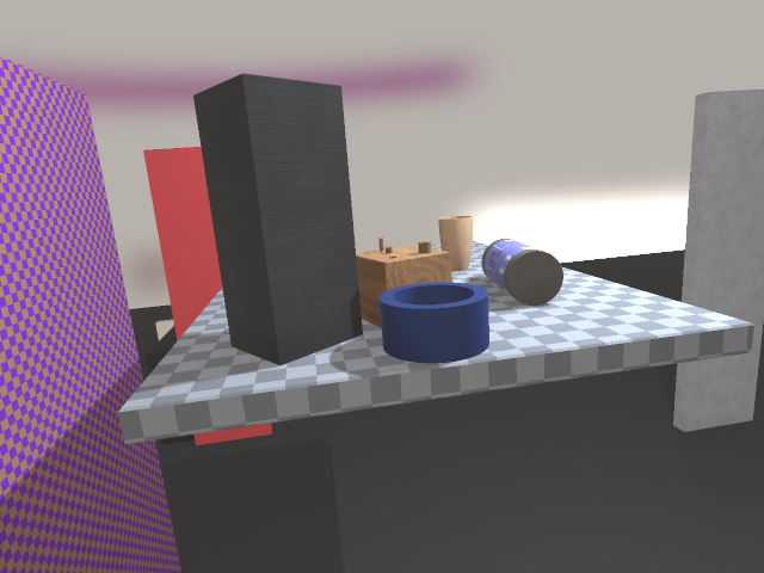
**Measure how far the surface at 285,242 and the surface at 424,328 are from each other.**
0.141 metres.

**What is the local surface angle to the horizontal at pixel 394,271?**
90 deg.

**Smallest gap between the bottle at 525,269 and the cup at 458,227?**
0.056 metres.

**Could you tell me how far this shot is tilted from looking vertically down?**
78 deg.

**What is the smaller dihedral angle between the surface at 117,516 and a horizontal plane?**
90 deg.

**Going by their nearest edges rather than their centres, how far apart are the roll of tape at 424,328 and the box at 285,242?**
0.032 metres.

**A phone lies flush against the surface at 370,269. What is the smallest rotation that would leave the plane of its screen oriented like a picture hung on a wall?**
0 deg.

